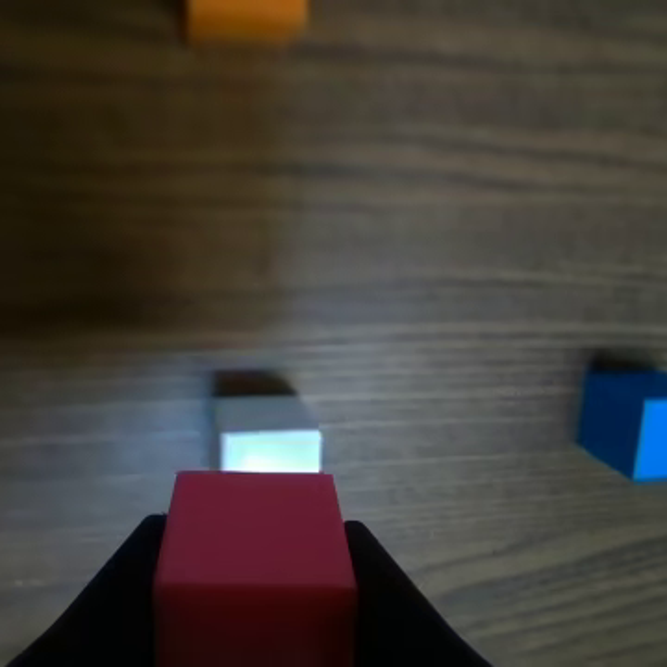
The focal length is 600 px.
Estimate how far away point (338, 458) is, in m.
0.188
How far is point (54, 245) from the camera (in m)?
0.162
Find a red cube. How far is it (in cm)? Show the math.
Pixel: (252, 586)
Opposite edges: (158, 569), (351, 569)
Span in pixels = 351 − 158 = 193 px
Physical span ≈ 2.4 cm
Depth = focal length × physical span ÷ span in pixels = 600 × 2.4 ÷ 193 = 7.5 cm
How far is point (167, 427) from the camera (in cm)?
17.8
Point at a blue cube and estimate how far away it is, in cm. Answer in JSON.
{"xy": [653, 415], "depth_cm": 17.0}
